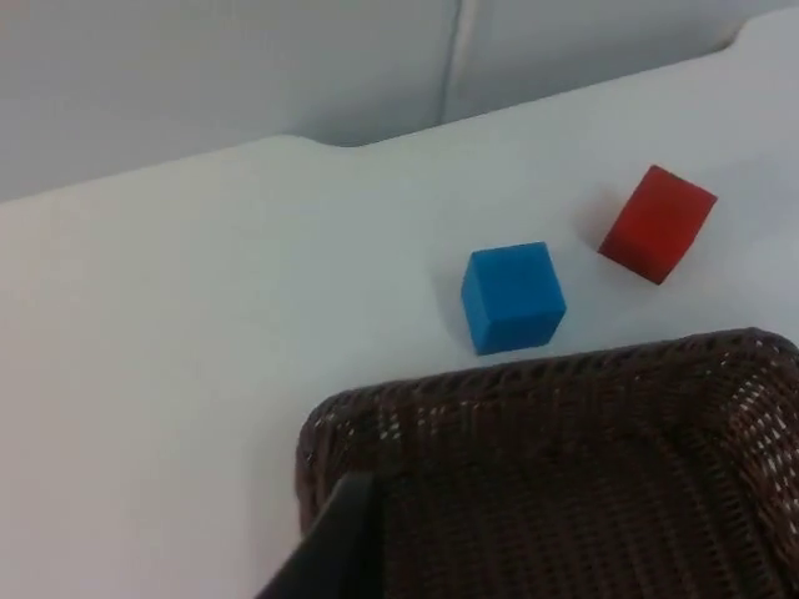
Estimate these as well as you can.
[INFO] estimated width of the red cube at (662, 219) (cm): 4.7
